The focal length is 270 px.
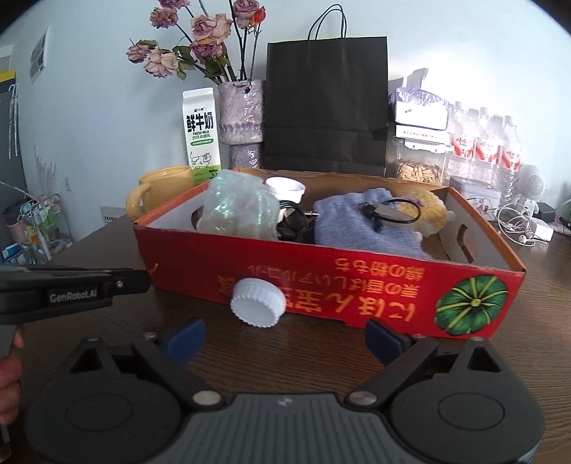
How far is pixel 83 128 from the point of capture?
870 mm

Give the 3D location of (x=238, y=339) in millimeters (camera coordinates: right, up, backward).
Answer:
(-37, -62, -193)

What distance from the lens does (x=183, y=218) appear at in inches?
10.91

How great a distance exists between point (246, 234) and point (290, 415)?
147 millimetres

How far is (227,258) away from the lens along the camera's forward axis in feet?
0.637

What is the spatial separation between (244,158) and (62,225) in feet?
5.184

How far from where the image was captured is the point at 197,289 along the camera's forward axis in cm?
22.5

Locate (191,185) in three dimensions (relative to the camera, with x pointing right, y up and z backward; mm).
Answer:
(-159, 121, -415)

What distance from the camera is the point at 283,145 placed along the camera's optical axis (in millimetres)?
523

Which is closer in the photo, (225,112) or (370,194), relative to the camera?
(370,194)

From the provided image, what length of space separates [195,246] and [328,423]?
6.86 inches

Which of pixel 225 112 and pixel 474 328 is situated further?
pixel 225 112

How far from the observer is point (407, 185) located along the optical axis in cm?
33.8

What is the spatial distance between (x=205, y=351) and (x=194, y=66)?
0.591 m

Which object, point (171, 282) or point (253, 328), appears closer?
point (253, 328)

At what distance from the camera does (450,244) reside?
0.284 metres

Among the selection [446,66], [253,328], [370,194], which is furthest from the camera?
[446,66]

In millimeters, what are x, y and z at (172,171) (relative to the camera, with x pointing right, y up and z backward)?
(-211, 158, -440)

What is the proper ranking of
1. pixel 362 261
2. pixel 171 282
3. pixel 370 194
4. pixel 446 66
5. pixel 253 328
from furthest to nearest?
1. pixel 446 66
2. pixel 370 194
3. pixel 171 282
4. pixel 253 328
5. pixel 362 261

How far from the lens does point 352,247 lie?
0.699 feet

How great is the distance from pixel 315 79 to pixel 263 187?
0.397 metres

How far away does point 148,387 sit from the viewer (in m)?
0.055

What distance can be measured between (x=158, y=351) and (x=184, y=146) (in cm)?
81.4
